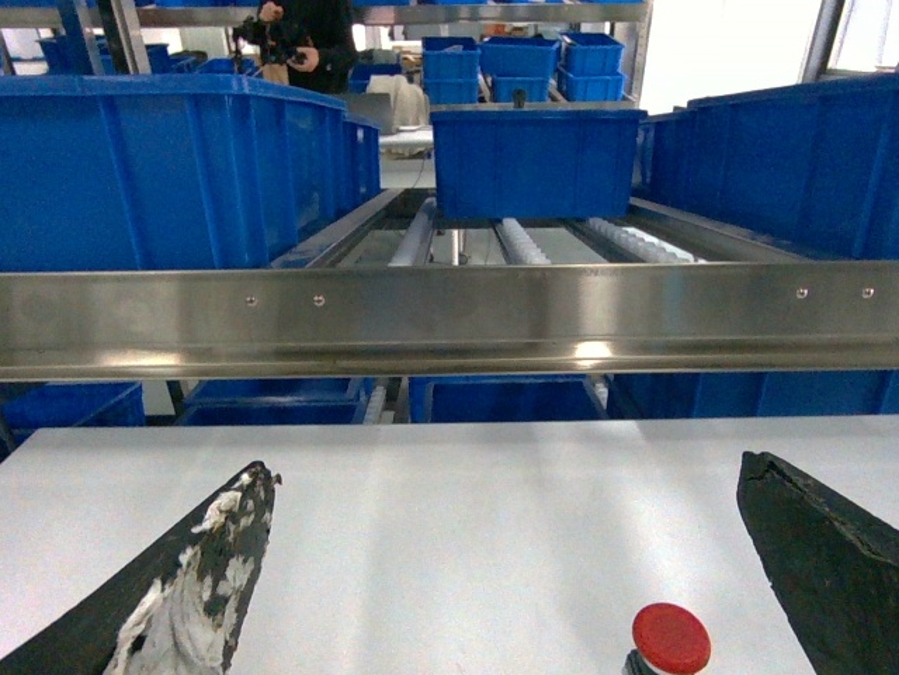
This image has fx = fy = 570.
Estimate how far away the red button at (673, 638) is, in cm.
27.8
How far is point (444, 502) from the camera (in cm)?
47.4
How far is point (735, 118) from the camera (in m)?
0.74
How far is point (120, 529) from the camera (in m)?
0.45
